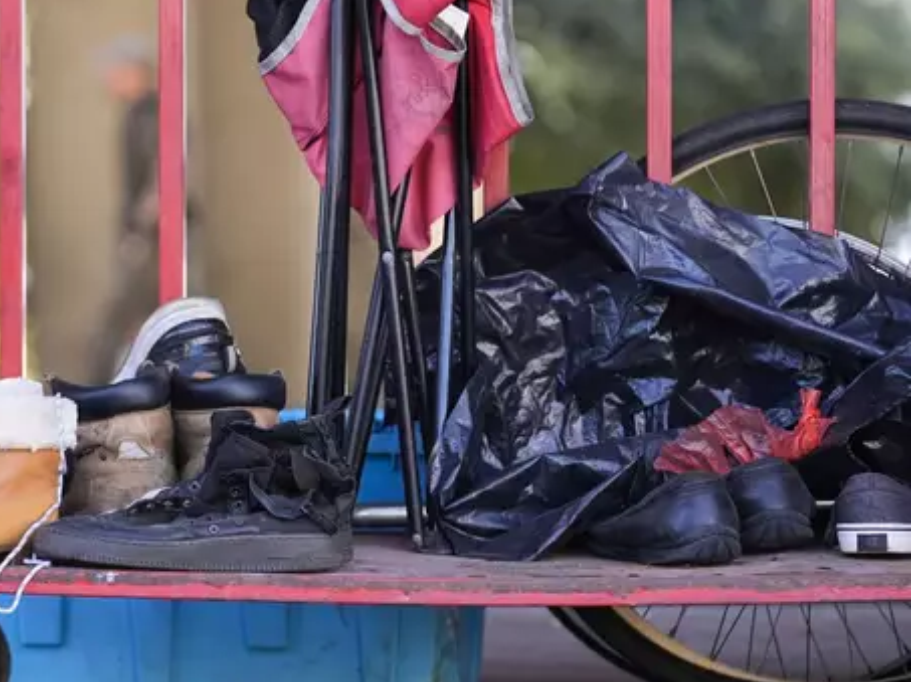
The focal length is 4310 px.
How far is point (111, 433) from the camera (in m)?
6.437
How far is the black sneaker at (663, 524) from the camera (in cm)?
587.9
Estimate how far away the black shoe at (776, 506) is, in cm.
607.4
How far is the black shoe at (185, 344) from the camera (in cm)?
681.2
